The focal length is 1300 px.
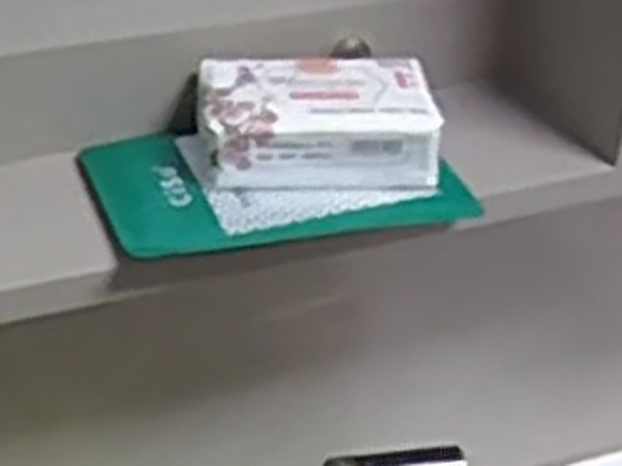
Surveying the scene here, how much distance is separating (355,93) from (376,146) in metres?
0.026

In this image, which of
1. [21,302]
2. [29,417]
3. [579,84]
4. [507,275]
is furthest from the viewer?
[507,275]

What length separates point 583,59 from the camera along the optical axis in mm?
609

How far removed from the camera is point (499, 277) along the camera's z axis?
3.015 feet

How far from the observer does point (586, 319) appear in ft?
3.041

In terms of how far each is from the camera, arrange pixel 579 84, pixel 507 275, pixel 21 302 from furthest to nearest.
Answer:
pixel 507 275 > pixel 579 84 > pixel 21 302

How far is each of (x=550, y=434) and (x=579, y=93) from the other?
385 mm

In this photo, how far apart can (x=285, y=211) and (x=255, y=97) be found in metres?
0.050

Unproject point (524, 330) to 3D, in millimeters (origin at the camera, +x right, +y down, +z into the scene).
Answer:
(151, 69, 927)

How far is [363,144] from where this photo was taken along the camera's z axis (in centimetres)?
54.6

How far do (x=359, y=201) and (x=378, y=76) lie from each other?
5.7cm

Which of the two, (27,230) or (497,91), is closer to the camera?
(27,230)

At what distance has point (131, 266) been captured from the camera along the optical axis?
527 mm

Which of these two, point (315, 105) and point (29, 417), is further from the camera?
point (29, 417)

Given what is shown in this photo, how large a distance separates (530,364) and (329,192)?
419 millimetres

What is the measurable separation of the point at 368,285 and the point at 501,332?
4.00 inches

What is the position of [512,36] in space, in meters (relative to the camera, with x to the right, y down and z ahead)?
(0.098, -0.096, 0.641)

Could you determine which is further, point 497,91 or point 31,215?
point 497,91

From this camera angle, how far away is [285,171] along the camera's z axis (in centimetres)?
54.7

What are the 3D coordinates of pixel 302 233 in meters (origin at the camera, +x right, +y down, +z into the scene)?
(-0.004, 0.000, 0.533)

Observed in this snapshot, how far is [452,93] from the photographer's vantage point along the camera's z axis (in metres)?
0.635

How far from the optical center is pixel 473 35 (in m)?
0.647

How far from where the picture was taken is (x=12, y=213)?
554 millimetres
